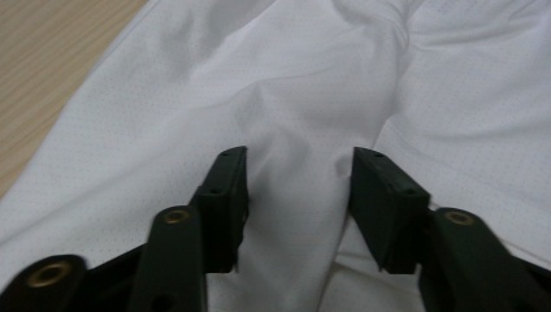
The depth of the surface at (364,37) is 0.144m.
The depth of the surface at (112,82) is 0.145m.
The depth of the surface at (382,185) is 0.076m.
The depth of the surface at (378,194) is 0.079m.
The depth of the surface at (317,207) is 0.099m.
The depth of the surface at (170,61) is 0.149m.
